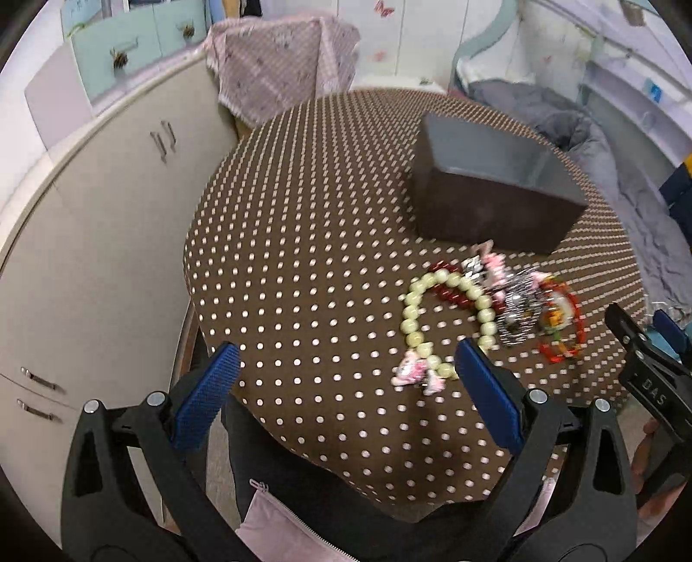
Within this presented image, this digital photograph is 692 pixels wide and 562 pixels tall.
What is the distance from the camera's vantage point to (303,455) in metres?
0.120

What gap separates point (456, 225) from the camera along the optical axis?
0.622 ft

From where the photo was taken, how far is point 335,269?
189mm

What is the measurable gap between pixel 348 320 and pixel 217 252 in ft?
0.384

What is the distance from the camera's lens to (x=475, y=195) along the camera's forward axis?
0.534 ft

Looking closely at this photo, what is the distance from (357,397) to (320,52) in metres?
1.069

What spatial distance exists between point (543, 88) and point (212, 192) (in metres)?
1.882

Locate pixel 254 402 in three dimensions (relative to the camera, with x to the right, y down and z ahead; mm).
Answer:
(-55, 80, 136)

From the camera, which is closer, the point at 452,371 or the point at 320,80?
the point at 452,371

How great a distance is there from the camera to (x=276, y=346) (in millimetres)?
158

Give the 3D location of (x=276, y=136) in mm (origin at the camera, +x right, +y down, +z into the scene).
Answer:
(-89, -162, 297)

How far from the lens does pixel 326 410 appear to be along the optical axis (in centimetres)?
13.5

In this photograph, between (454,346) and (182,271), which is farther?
(182,271)

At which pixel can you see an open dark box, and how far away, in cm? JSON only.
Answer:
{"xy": [493, 190], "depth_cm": 15.7}

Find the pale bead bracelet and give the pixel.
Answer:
(412,322)

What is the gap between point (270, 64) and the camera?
31.28 inches

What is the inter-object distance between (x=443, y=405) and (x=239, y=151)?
32.2 centimetres

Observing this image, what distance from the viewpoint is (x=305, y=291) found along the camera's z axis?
179mm

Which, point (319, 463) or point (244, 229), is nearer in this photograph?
point (319, 463)
